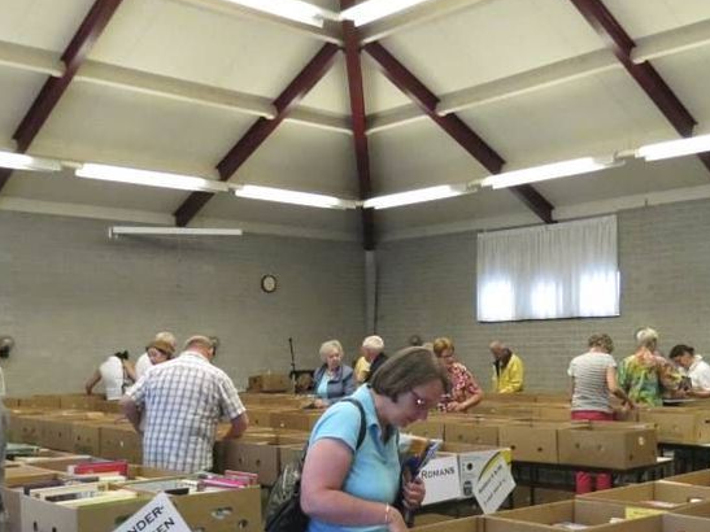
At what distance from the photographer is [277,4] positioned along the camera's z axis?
6.95 meters

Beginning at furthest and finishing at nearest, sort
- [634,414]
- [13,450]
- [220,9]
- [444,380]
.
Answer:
1. [220,9]
2. [634,414]
3. [13,450]
4. [444,380]

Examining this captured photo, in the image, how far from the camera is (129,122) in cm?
1134

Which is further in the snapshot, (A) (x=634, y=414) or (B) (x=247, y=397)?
(B) (x=247, y=397)

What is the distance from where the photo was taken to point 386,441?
2.46m

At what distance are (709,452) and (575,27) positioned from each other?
513cm

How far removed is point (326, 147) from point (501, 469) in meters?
9.93

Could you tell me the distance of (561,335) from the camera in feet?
41.7

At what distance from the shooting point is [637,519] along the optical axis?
2586mm

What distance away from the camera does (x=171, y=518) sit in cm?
275

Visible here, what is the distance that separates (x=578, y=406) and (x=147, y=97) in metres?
6.50

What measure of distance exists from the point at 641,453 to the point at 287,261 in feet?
32.2

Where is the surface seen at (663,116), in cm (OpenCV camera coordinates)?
(356, -173, 1046)

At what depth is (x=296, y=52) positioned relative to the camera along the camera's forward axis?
11.0 m

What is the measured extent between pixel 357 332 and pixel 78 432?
889 cm

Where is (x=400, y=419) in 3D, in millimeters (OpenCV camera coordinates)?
(120, 406, 2423)

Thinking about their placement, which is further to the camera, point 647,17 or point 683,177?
point 683,177

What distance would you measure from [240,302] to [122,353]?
225 centimetres

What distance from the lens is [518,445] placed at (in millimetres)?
6027

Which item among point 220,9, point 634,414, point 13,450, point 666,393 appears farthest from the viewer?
point 220,9

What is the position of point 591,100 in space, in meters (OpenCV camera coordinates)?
(2.78, -1.95, 10.72)

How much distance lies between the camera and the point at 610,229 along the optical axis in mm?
12378

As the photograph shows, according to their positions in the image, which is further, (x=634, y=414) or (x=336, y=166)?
(x=336, y=166)
